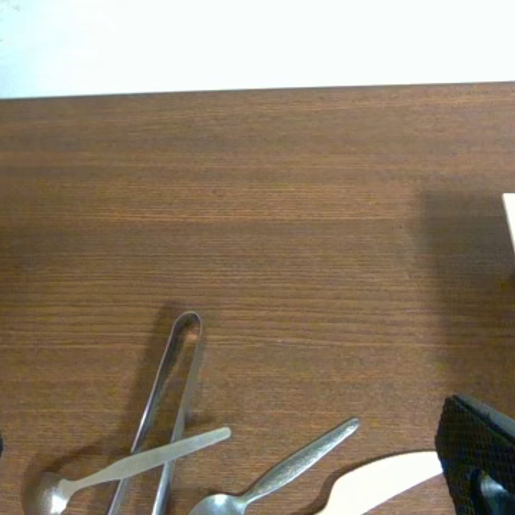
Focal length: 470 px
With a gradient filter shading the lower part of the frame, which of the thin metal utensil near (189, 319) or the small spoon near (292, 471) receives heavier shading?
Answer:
the small spoon
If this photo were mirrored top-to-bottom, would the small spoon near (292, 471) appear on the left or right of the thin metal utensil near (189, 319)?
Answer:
right
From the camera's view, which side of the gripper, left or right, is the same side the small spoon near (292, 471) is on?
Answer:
right
